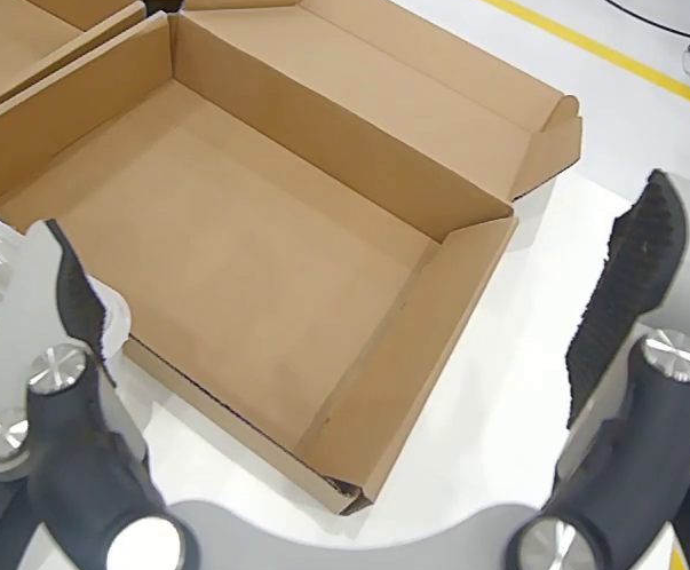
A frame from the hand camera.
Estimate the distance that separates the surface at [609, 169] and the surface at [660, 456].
Roughly 1536 mm.
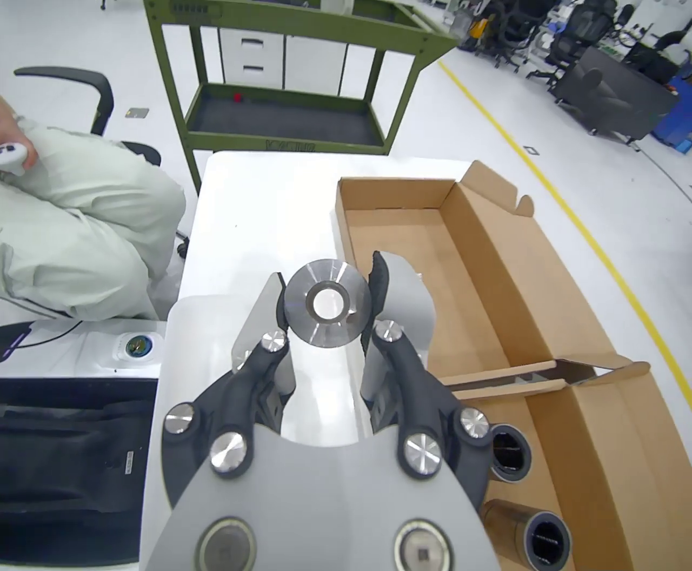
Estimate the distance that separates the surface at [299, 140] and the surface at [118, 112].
Roughly 1519 mm.
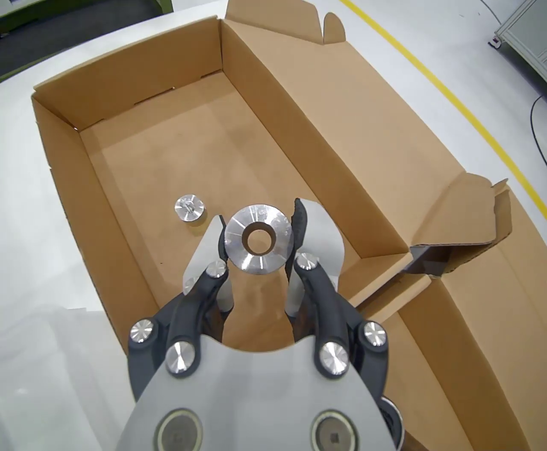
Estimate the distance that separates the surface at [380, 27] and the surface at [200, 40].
Roughly 1858 mm.
